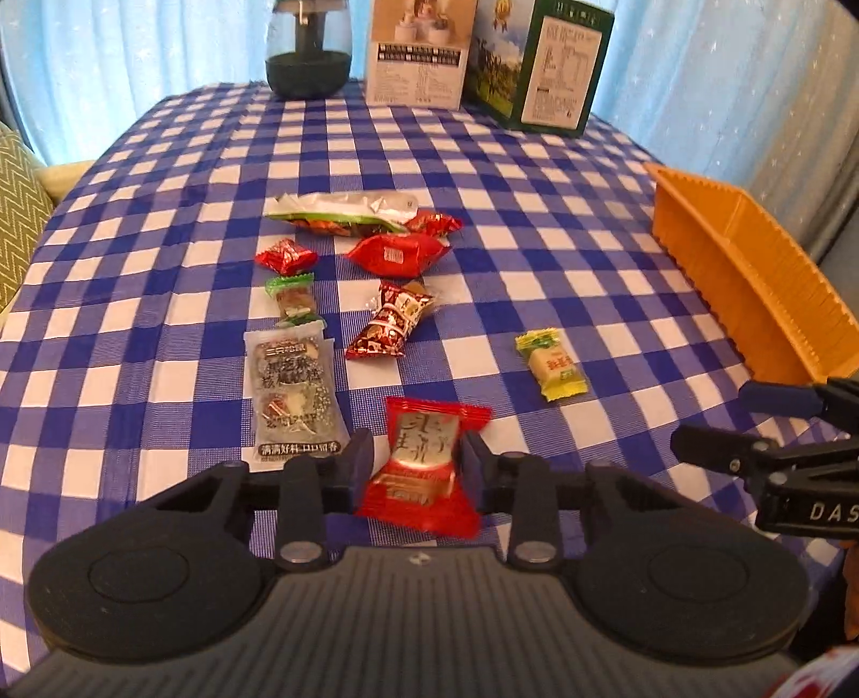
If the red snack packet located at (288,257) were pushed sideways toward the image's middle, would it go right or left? right
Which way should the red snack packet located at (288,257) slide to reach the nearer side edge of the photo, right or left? left
